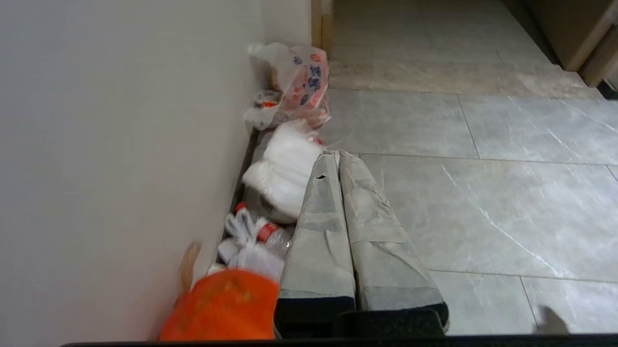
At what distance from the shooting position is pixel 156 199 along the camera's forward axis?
49.1cm

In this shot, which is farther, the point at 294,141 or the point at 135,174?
the point at 294,141

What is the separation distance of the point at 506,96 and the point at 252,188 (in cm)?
107.7

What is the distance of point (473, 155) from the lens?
3.452 ft

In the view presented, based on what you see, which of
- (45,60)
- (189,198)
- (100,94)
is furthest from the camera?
(189,198)

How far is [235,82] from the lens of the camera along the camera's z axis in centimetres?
86.2

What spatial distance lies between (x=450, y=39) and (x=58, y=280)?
175.1 centimetres

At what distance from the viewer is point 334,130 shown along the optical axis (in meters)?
1.14

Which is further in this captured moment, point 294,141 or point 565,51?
point 565,51

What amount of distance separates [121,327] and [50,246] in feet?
0.59

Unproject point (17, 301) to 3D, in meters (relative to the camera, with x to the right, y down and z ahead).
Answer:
(-0.257, 0.108, 0.279)

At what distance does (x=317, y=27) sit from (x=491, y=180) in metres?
0.84

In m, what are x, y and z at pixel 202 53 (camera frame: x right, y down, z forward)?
(-0.213, -0.251, 0.629)

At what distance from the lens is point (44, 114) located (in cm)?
28.6

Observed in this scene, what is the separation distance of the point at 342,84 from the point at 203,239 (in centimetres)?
90.4

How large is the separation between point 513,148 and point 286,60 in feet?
2.70

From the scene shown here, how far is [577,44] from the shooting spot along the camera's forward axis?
130.3 centimetres

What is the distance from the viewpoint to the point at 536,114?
118.4cm

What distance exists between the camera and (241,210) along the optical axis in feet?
2.75

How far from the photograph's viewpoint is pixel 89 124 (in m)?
0.34

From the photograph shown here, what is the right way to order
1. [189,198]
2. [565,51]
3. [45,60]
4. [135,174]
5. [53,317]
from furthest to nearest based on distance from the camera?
[565,51] → [189,198] → [135,174] → [53,317] → [45,60]

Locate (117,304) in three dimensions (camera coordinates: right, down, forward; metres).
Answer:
(-0.251, 0.164, 0.412)
